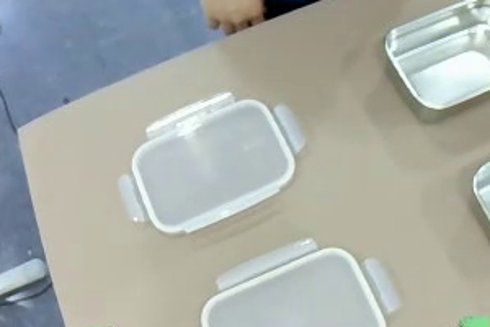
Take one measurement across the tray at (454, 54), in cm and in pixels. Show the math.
Real span ≈ 12.1 cm
Opposite edges: (443, 10), (483, 92)
Span in pixels = √((483 - 443)² + (92 - 10)²) = 91 px
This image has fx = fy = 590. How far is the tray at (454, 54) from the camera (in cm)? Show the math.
Depth = focal length · real span / span in pixels = 590 · 12.1 / 91 = 78.5 cm
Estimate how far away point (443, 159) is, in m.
0.707
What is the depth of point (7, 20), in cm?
200.2
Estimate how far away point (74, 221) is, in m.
0.708
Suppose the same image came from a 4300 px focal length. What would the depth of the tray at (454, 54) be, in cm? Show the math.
Depth = focal length · real span / span in pixels = 4300 · 12.1 / 91 = 571.8 cm
